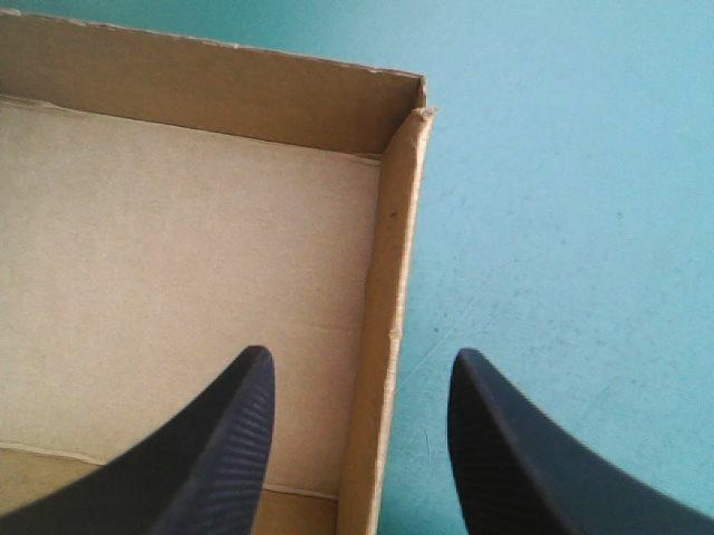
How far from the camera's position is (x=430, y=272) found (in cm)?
29.1

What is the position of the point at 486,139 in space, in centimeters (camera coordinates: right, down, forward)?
(7.0, -5.5, 29.6)

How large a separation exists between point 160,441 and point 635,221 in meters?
0.281

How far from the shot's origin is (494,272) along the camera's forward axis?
0.292 meters

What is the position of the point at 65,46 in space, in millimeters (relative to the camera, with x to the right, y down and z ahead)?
(-108, -73, 207)

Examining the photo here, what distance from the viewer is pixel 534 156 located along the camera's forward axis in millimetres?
296

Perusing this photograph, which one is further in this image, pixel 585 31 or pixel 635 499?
pixel 585 31

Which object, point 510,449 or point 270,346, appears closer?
point 510,449

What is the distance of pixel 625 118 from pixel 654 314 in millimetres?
105

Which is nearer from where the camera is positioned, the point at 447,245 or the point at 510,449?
the point at 510,449

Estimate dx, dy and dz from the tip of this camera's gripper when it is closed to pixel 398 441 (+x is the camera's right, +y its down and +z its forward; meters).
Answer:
(0.021, 0.071, 0.162)

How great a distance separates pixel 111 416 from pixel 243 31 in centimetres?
20.8

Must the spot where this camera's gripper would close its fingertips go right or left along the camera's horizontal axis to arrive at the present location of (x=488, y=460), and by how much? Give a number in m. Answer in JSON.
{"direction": "right", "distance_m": 0.021}

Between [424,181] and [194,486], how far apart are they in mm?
240

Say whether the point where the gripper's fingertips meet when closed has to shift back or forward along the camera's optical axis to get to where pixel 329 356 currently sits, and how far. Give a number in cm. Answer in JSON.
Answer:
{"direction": "forward", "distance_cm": 15.6}

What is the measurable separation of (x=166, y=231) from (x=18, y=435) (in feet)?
0.397

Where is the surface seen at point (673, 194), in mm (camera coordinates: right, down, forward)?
(169, -25, 296)

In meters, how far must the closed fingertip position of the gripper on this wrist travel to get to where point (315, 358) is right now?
0.160

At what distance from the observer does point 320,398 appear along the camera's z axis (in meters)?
0.277

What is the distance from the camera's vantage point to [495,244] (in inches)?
11.52

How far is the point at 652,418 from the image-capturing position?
0.288 meters

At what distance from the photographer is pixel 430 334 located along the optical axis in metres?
0.289

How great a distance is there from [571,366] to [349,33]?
0.211 metres

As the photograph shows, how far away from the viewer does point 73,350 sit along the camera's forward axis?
274mm

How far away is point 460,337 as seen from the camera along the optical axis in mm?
289
